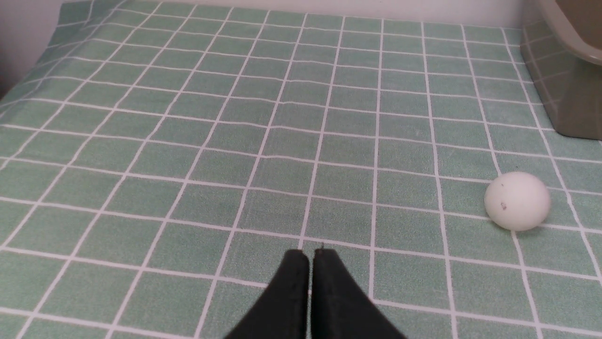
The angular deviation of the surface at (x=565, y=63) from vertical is 19°.
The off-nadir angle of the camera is 46°.
